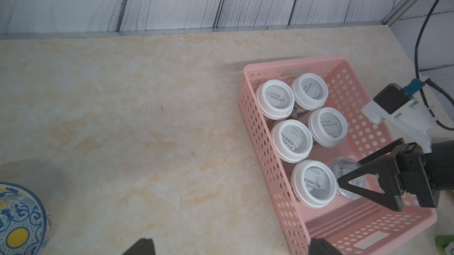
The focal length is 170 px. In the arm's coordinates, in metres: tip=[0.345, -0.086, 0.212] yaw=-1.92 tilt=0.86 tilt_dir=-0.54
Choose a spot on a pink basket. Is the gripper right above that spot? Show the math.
Pink basket: at (364, 229)
Where the gripper would land: (201, 225)
Gap right in the picture ~ 0.294 m
Gap up in the picture ~ -0.010 m
Picture right, in the arm's axes = (cos(yaw), sin(yaw)) = (cos(-1.92), sin(-1.92)) = (-0.342, -0.940)
Picture up, in the arm's axes = (-sin(yaw), cos(yaw)) = (0.940, -0.342)
Move = gap right * picture right + gap up * picture up = 0.294 * (-0.342, -0.940) + (-0.010) * (0.940, -0.342) = (-0.110, -0.273) m
Target = tip + move = (0.345, -0.086) + (-0.110, -0.273) = (0.235, -0.359) m
Length of the move = sqrt((-0.110)**2 + (-0.273)**2) = 0.294 m
Lined up (within 0.02 m)? 0.294 >= 0.02, so no
